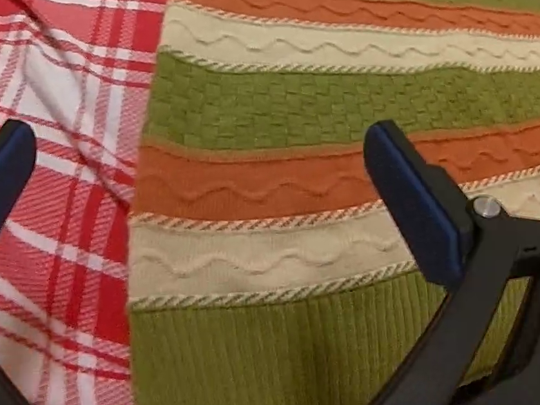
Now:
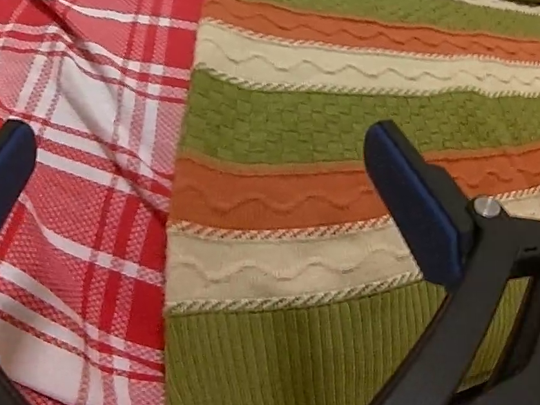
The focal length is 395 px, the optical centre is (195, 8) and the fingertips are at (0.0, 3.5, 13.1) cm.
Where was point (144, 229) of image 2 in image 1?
[109, 221]
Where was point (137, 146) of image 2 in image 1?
[102, 133]
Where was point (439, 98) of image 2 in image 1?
[425, 75]
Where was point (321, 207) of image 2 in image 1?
[296, 195]
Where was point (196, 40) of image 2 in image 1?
[163, 22]
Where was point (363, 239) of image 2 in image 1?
[342, 229]
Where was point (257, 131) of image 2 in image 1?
[227, 115]
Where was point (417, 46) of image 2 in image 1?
[401, 21]
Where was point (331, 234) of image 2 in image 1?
[308, 224]
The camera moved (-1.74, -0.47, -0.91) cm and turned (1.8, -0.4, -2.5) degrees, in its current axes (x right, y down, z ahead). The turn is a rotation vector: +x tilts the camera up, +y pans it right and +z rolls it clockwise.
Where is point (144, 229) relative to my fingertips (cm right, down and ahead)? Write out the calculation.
In image 1: (109, 221)
Lens distortion: too large to triangulate
Depth ≈ 15.8 cm
Right of the camera ≈ -2.3 cm
Down from the camera ≈ 10.0 cm
From the fingertips = (right, down, depth) - fingertips = (-2.3, 10.0, 15.8) - (0.0, 3.5, 13.1) = (-2.3, 6.5, 2.7) cm
Would closing now pinch that exact spot? no
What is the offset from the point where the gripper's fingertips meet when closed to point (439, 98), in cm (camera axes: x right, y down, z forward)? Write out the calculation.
In image 1: (425, 75)
Lens distortion: too large to triangulate
Depth ≈ 21.0 cm
Right of the camera ≈ 15.4 cm
Down from the camera ≈ 5.7 cm
From the fingertips = (right, down, depth) - fingertips = (15.4, 5.7, 21.0) - (0.0, 3.5, 13.1) = (15.4, 2.2, 7.9) cm
Would closing now pinch that exact spot? no
